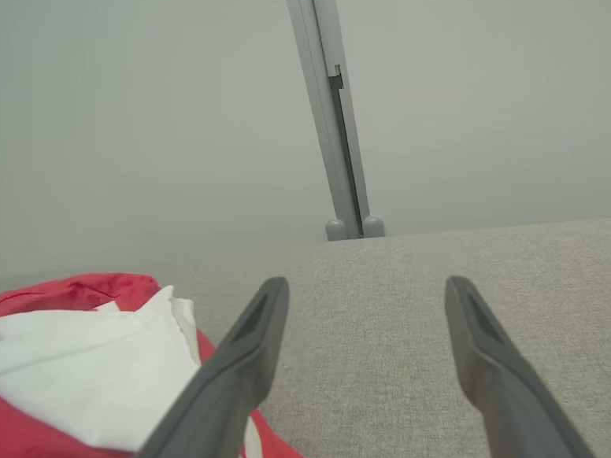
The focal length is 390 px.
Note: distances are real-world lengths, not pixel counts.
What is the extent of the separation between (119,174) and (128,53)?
0.23 m

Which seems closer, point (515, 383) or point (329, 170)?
point (515, 383)

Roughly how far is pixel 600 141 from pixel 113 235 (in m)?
0.95

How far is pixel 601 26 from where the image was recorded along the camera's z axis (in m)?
0.50

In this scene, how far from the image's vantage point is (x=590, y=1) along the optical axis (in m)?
0.49

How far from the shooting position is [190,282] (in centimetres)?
39.4

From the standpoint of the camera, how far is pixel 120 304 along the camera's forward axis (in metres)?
0.23

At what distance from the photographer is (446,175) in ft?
2.14

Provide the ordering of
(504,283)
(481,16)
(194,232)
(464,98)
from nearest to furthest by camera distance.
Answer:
1. (504,283)
2. (481,16)
3. (464,98)
4. (194,232)

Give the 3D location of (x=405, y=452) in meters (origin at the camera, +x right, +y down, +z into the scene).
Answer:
(0.048, 0.109, 0.179)

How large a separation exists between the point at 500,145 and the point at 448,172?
9.4 cm

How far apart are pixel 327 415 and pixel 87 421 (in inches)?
4.39

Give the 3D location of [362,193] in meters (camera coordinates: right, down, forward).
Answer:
(0.103, -0.065, 0.714)

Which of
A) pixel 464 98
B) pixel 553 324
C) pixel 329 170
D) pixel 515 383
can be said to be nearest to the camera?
pixel 515 383

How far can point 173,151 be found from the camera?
761 mm

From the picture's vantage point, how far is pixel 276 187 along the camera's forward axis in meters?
0.75

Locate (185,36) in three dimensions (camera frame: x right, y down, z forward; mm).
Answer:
(-189, -305, 658)

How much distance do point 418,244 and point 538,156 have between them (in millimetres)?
375

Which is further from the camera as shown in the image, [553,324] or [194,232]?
[194,232]

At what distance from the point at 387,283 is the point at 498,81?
0.43 meters

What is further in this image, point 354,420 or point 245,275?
point 245,275

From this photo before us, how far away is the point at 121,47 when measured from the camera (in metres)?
0.69

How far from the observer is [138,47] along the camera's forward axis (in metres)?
0.68
